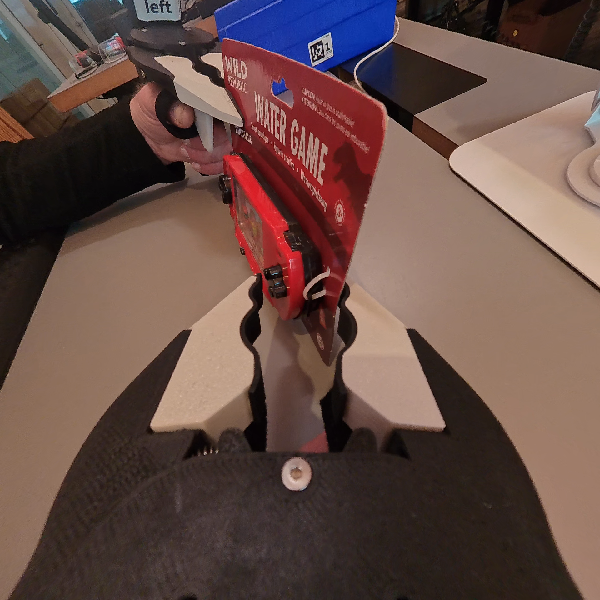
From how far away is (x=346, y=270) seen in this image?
106 mm

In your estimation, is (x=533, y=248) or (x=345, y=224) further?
(x=533, y=248)

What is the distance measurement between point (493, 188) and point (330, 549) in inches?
10.56

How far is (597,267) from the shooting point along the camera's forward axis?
0.517 ft

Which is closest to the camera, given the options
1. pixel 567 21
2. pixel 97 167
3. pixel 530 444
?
pixel 530 444

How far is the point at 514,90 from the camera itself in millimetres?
277

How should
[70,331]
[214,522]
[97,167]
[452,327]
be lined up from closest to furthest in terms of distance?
[214,522], [452,327], [70,331], [97,167]

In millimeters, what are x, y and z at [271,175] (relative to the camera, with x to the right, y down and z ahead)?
(-19, -82, 166)

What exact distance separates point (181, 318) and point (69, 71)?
5225 mm

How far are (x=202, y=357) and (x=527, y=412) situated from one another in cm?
16.6

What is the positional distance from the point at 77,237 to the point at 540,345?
550 millimetres

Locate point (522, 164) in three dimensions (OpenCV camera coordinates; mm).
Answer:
(191, -117, 216)

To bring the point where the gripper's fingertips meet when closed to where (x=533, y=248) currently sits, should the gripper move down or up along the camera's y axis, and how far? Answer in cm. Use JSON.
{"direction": "up", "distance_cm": 2.2}

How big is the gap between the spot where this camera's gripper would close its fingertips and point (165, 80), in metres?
0.201

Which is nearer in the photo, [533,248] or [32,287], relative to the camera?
[533,248]

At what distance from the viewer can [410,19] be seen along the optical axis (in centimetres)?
217.8

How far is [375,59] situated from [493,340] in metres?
0.503

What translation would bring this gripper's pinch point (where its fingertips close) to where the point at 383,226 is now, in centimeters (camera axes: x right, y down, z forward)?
(7.5, -5.2, 7.6)

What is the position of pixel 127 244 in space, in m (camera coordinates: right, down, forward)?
(-0.230, -0.074, 0.336)

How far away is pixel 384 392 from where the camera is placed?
0.070m

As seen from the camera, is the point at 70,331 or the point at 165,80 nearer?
the point at 165,80

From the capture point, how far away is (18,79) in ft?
9.598

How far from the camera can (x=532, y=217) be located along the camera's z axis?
7.39 inches

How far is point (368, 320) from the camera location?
9.7cm

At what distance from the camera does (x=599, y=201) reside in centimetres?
17.5

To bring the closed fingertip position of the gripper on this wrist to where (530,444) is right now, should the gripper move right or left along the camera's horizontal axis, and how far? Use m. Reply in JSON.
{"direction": "right", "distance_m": 0.116}

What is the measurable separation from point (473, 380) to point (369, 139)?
0.472 ft
